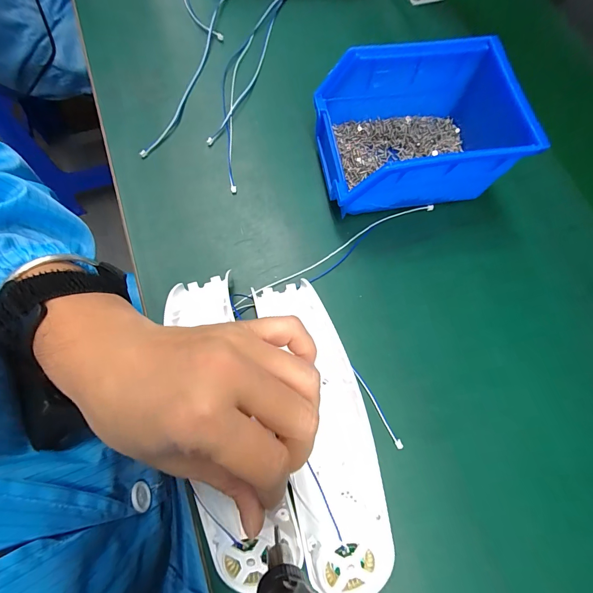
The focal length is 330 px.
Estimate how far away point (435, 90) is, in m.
0.234
